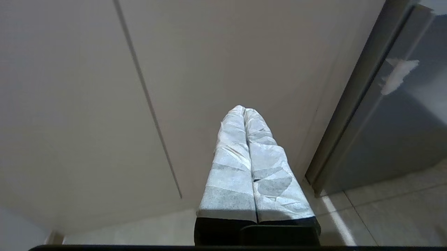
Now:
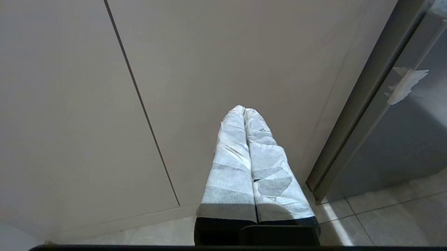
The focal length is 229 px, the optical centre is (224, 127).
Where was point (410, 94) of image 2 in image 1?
[403, 85]
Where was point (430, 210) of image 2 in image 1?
[427, 202]
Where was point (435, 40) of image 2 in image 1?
[423, 31]
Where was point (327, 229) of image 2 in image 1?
[325, 221]
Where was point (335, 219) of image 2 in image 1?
[334, 211]
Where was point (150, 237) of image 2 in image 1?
[153, 230]
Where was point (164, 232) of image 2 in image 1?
[167, 224]
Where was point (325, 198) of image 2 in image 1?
[324, 191]
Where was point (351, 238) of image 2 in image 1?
[349, 229]
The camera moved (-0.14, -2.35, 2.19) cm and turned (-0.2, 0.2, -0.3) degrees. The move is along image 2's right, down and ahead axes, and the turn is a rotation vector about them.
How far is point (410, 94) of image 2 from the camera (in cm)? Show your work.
Match in image 1: (403, 85)
Lens distortion: small
Without the rotation = (403, 85) rotated by (0.2, -0.2, 0.3) degrees = (402, 85)
Parallax in y = 85 − 94 = -9 px, too small to triangulate
Depth ≈ 47.8 cm
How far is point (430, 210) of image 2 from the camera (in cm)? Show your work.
Match in image 1: (427, 202)
Lens distortion: small
Without the rotation = (427, 202) rotated by (0.2, -0.2, 0.3) degrees = (425, 202)
Parallax in y = 202 − 210 = -8 px, too small to triangulate
Depth ≈ 92.4 cm
